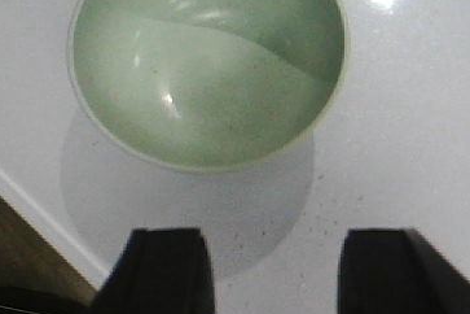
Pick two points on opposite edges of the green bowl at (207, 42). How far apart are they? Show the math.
Physical size ≈ 12.8 cm
Opposite edges: (69, 47), (345, 47)
Size in the image = 345 - 69 = 276 px
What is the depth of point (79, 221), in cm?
33.6
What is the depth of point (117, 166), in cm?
34.5
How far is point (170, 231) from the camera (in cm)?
10.8
